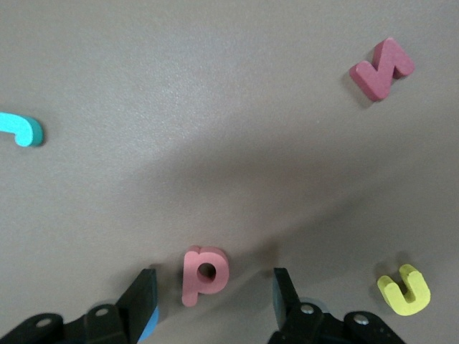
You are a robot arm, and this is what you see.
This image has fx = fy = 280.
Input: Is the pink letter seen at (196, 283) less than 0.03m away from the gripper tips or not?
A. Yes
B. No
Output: A.
